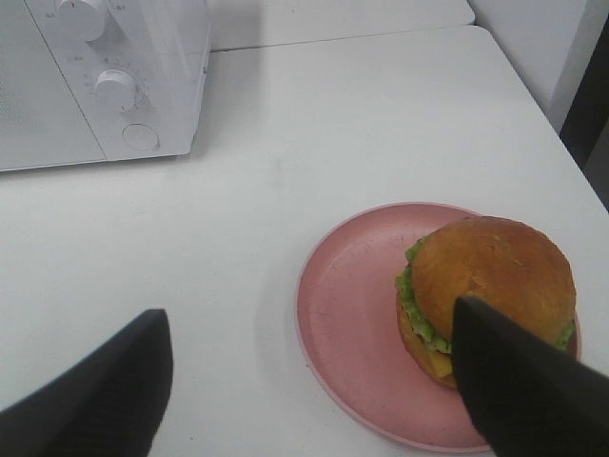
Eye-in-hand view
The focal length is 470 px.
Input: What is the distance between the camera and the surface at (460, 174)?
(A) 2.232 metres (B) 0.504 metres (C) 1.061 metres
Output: (B) 0.504 metres
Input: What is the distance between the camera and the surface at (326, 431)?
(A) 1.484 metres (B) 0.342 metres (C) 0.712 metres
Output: (B) 0.342 metres
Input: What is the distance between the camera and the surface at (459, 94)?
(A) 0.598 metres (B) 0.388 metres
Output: (A) 0.598 metres
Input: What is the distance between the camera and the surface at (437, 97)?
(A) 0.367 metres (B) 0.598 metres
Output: (B) 0.598 metres
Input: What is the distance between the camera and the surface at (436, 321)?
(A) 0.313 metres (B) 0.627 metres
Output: (A) 0.313 metres
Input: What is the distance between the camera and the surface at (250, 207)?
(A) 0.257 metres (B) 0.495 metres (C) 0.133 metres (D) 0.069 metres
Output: (B) 0.495 metres
